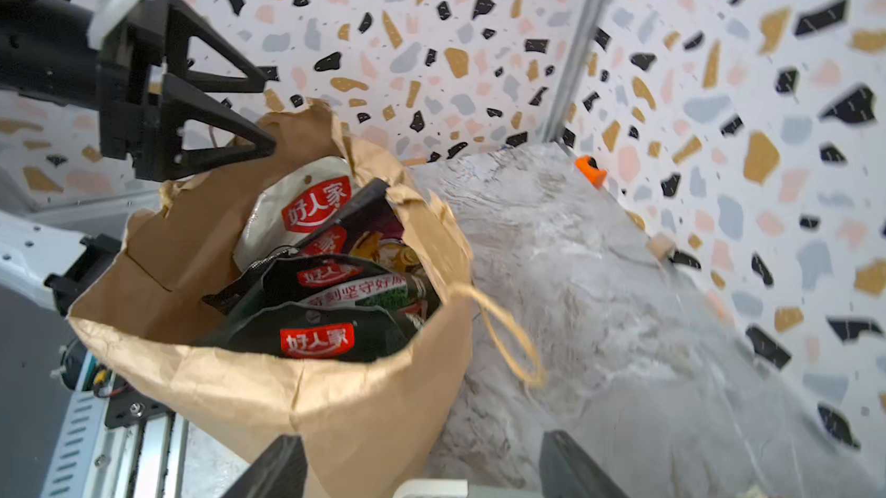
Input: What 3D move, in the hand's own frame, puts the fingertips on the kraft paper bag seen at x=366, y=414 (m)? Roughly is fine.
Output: left 0.03, down 0.06, forward 0.06
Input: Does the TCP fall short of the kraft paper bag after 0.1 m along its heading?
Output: No.
